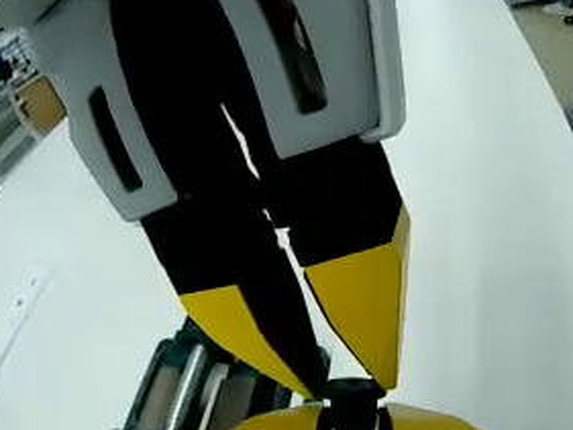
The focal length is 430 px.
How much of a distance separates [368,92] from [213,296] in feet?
0.202

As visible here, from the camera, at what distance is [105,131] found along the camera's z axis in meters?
0.100

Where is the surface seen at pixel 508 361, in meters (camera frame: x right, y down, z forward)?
(0.117, 0.080, 0.200)

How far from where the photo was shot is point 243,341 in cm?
10.9

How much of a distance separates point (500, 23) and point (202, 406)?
0.612m

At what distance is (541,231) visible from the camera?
0.253m

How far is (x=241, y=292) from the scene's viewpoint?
0.102m

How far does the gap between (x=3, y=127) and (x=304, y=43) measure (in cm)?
345.3

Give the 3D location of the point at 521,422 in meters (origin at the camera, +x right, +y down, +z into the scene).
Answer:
(0.113, 0.104, 0.173)

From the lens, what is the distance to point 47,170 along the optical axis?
833 millimetres

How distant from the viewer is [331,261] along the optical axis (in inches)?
3.48

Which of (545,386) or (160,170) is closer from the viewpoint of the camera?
(160,170)

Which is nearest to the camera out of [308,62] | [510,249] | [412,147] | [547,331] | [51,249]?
[308,62]

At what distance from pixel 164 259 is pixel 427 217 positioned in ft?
0.789

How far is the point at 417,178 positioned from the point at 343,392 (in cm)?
26.2

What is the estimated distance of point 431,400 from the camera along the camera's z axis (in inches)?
8.04

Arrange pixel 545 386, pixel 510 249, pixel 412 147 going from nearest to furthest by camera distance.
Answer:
pixel 545 386 < pixel 510 249 < pixel 412 147

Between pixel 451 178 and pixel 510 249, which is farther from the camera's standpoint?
pixel 451 178

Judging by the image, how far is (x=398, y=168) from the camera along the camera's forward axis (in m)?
0.363

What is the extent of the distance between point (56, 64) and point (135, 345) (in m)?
0.279

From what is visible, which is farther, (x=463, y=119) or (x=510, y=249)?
(x=463, y=119)

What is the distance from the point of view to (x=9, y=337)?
0.418m

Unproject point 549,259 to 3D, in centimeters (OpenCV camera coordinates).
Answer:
(16.4, 2.8, 23.4)
